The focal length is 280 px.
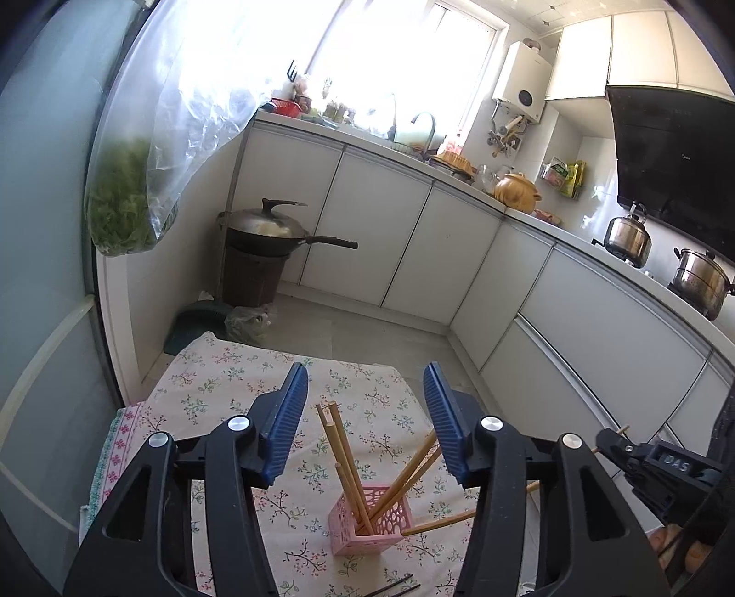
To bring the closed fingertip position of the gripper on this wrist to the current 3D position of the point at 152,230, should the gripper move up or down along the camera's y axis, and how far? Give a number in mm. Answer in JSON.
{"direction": "up", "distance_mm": 89}

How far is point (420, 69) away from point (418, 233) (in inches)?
46.97

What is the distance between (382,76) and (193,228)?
1.46 metres

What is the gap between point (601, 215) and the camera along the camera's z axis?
113.4 centimetres

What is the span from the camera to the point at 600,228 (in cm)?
113.2

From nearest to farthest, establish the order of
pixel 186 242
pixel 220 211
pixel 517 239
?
pixel 186 242
pixel 220 211
pixel 517 239

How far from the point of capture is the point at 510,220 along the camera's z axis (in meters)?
1.18

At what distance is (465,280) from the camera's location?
4.509ft

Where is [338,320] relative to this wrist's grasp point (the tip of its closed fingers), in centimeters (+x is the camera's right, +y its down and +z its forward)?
(-13.7, 6.0, 119.4)

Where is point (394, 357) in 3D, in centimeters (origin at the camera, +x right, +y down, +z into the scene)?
(11.6, 24.9, 121.3)

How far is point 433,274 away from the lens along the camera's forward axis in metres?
1.34

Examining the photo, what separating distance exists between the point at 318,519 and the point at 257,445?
0.35 m

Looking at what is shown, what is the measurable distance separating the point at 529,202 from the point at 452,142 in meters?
0.73

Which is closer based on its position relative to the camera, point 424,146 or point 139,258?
point 139,258

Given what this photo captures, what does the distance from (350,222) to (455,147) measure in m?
0.99

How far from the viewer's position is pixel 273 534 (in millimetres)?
255

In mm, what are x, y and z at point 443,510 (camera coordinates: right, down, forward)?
(125, 350, 363)

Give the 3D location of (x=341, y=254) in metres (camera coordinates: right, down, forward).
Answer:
(-0.117, -0.202, 1.234)

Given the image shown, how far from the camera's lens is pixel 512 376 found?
3.139 feet

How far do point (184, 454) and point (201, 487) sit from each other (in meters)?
0.34

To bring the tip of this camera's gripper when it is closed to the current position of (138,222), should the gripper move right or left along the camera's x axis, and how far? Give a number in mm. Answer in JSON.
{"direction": "left", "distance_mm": 178}

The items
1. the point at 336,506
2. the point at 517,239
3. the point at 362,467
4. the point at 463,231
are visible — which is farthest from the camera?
the point at 463,231

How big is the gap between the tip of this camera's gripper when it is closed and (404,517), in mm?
260

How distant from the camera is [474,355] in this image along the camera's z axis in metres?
1.23

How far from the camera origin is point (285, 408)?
88mm

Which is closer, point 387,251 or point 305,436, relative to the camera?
point 305,436
